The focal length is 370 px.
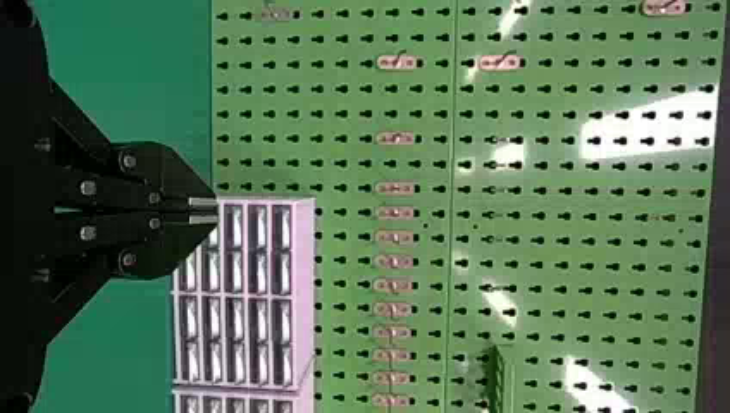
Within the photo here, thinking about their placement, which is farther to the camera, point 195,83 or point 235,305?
point 195,83

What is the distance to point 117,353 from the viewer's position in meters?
0.530

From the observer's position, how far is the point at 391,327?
0.773 m

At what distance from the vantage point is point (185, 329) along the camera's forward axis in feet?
2.120

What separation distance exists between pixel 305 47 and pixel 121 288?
543mm

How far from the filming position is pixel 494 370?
0.740m

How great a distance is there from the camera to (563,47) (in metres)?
0.711

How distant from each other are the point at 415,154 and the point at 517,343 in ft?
1.438

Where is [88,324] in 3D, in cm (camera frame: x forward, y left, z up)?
(48.2, 36.1, -15.1)

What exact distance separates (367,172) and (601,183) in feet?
1.510

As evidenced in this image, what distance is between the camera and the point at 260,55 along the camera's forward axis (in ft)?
2.479

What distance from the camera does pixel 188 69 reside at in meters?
0.680

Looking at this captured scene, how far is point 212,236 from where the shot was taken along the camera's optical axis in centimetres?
63.3

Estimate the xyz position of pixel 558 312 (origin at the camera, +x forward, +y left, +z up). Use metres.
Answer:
(0.765, -0.403, -0.213)

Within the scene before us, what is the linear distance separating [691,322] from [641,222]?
0.729ft

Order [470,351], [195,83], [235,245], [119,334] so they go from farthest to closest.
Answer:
[470,351], [195,83], [235,245], [119,334]

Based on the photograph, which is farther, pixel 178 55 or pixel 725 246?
pixel 725 246

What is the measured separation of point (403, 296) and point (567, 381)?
37.5 cm

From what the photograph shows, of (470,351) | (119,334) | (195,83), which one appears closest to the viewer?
(119,334)

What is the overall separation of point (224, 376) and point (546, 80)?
809 mm

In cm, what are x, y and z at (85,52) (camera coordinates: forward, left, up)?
(45.7, 34.7, 19.5)

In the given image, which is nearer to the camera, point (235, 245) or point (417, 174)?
point (235, 245)

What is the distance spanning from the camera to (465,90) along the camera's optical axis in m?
0.749
